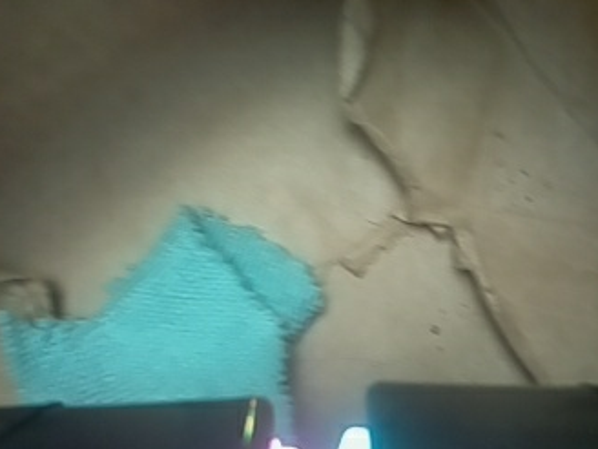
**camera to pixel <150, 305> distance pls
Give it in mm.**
171 mm

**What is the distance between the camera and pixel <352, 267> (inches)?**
6.9 in

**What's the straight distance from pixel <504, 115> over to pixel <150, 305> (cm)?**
11.8 cm

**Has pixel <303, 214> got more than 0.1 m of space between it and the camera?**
yes

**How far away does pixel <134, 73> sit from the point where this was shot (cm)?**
17.9 cm

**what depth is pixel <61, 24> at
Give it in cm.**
15.5 cm

